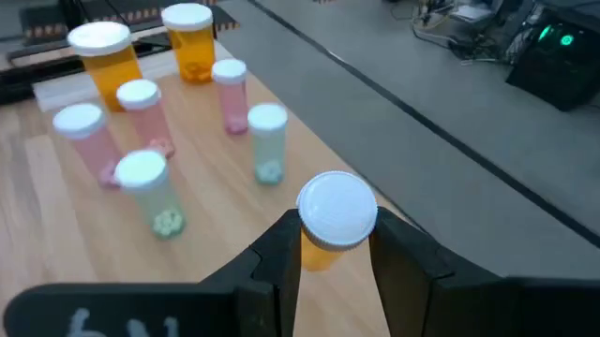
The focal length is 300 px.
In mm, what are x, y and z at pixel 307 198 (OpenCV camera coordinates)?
(1, 9, 99)

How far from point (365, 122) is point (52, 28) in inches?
93.72

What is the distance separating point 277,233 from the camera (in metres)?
0.083

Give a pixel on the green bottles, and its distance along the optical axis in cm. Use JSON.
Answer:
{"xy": [267, 140], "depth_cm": 20.5}

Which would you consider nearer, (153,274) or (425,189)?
(153,274)

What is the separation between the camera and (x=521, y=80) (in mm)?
2177

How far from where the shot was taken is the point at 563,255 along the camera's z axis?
4.360 ft

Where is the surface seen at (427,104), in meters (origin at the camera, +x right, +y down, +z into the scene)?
(0.818, -0.438, 2.012)

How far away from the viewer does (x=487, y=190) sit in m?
1.552

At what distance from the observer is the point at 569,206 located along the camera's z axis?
153.3 centimetres

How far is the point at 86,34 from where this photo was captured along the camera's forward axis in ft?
0.800

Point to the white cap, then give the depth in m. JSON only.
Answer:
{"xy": [338, 208], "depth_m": 0.098}

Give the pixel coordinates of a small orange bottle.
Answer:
[322,252]

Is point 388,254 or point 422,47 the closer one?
point 388,254

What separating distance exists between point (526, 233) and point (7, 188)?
1745 millimetres

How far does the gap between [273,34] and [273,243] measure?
8.798 ft

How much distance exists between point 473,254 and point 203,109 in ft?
4.460

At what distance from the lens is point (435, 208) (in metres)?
1.439

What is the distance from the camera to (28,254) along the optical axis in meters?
0.336

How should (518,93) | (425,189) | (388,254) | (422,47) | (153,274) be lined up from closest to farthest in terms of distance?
1. (388,254)
2. (153,274)
3. (425,189)
4. (518,93)
5. (422,47)
